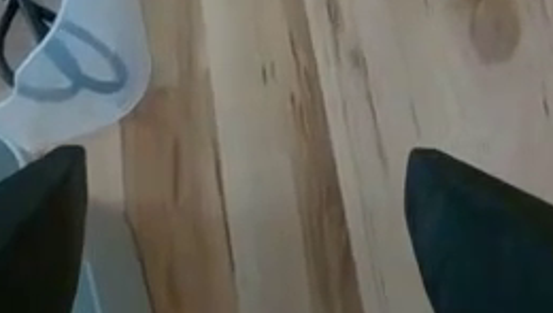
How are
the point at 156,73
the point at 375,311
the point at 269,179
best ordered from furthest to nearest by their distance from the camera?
the point at 156,73, the point at 269,179, the point at 375,311

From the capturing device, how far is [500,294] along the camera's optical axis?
0.279ft

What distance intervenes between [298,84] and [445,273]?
18.3 centimetres

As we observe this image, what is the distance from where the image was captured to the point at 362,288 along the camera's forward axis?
25.0cm

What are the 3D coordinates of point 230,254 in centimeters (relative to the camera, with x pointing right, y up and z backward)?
(-1.8, -3.6, -26.6)

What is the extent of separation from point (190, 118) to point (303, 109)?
1.88 inches

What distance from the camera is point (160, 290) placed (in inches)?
10.64

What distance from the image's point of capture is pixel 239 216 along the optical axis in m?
0.27

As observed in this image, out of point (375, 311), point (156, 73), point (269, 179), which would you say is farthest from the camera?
point (156, 73)

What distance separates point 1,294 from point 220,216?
0.656 ft

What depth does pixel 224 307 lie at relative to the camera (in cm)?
26.2

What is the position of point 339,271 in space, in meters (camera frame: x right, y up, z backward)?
(0.021, -0.040, -0.253)

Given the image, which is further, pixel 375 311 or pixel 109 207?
pixel 109 207

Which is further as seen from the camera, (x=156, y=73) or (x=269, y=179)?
(x=156, y=73)

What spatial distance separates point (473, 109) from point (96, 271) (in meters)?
0.14

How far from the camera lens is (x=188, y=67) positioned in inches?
11.45

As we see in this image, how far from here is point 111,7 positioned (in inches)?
11.12

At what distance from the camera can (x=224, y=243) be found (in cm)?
26.7

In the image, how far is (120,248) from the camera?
25.9 cm

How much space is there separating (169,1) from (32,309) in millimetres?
237

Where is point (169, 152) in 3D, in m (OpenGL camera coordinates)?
(-0.045, 0.002, -0.283)

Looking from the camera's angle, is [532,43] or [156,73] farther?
[156,73]

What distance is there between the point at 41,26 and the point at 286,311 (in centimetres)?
16.1
